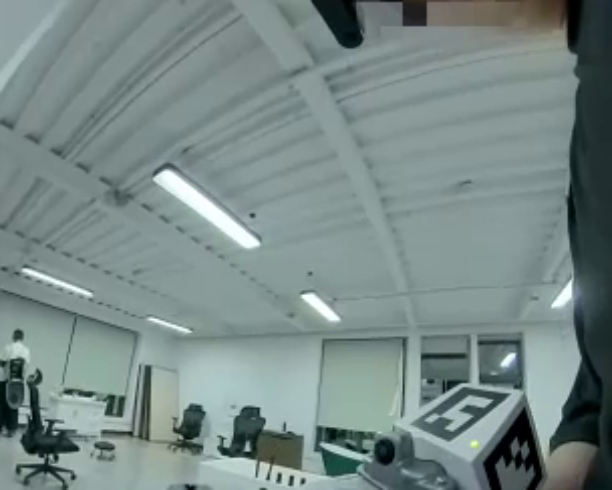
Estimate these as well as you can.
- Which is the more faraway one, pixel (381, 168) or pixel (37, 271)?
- pixel (37, 271)
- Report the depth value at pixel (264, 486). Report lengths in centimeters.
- 188 centimetres
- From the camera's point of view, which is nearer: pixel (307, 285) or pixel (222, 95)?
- pixel (222, 95)
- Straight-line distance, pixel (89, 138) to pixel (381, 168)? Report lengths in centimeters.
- 219 centimetres
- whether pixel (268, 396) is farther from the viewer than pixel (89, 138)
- yes
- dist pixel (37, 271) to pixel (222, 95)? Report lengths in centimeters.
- 362 centimetres
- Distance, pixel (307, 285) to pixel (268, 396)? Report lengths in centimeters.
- 212 centimetres
